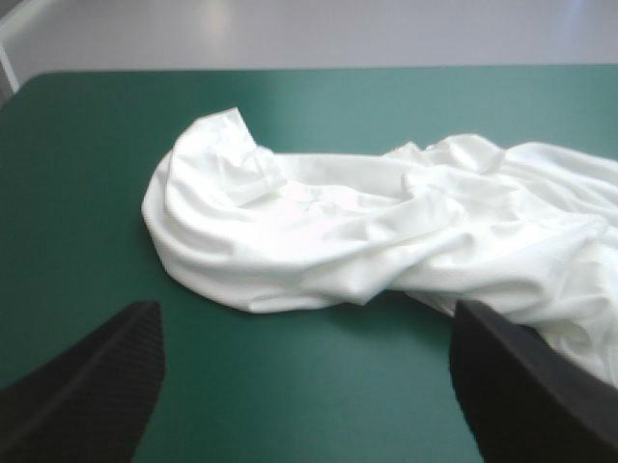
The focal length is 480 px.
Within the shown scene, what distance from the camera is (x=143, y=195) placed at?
408 millimetres

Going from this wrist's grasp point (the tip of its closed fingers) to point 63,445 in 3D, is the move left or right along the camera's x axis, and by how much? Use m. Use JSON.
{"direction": "left", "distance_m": 0.039}

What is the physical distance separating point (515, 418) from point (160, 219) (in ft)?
0.999

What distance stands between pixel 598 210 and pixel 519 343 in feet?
1.099

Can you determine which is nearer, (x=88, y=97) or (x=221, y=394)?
(x=221, y=394)

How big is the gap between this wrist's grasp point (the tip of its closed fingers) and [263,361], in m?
0.183

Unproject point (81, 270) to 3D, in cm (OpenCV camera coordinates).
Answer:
(-15.9, 4.5, 34.3)

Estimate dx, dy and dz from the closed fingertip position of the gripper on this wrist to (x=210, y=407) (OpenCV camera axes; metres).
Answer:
(-0.055, 0.080, 0.148)

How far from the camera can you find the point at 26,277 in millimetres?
337

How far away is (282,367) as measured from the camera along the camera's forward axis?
28.8 cm

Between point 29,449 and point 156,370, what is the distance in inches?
1.98

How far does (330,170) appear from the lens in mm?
426

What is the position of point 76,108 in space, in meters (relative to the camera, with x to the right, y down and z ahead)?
(-0.249, -0.108, 0.524)

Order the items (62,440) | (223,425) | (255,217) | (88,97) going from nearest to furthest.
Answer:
(62,440) < (223,425) < (255,217) < (88,97)

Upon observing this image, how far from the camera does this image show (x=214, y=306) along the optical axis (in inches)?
12.61

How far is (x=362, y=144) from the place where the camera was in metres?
0.473

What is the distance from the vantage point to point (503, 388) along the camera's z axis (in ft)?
0.304

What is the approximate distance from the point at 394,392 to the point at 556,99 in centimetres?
42.7

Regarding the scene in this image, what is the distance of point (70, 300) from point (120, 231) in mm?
69

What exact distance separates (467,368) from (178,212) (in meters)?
0.268

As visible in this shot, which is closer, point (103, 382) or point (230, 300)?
point (103, 382)

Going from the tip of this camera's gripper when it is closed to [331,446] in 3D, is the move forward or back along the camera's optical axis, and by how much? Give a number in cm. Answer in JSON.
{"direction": "forward", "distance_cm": 13.4}

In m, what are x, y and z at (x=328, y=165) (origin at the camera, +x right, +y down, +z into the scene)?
(0.021, -0.038, 0.428)

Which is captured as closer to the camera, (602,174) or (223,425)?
(223,425)

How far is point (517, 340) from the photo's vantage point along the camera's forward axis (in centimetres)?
9.4

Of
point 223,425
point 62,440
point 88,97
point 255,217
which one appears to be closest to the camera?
point 62,440

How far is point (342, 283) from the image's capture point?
0.314 m
